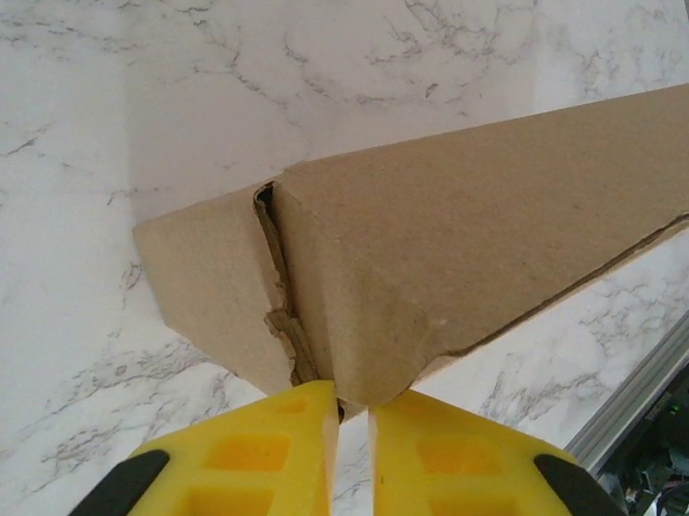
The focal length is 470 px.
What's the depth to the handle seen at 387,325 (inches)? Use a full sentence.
I can't answer that: there isn't a handle in the photo.
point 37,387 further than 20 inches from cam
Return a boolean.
false
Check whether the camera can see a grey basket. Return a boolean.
false
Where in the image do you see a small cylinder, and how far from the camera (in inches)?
I don't see a small cylinder.
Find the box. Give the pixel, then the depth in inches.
467,229, 3.2 inches
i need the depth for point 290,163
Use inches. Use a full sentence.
Measured from the camera, point 290,163 is 10.3 inches away.
